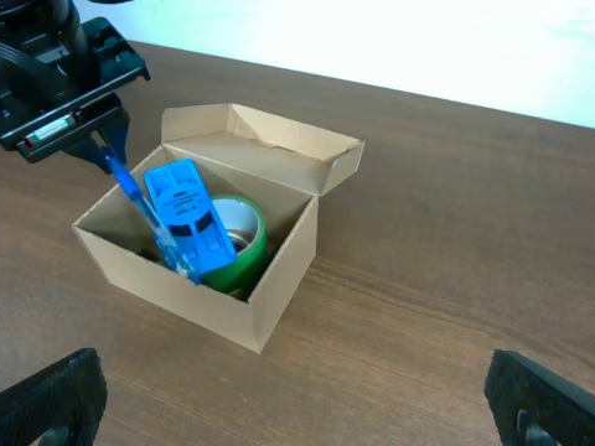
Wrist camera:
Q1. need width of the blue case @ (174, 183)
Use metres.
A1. ~0.046 metres

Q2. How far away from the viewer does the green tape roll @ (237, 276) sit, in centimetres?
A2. ~39.1 centimetres

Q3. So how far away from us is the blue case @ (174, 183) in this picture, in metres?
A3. ~0.415 metres

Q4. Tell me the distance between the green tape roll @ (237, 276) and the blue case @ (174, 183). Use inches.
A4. ~4.6 inches

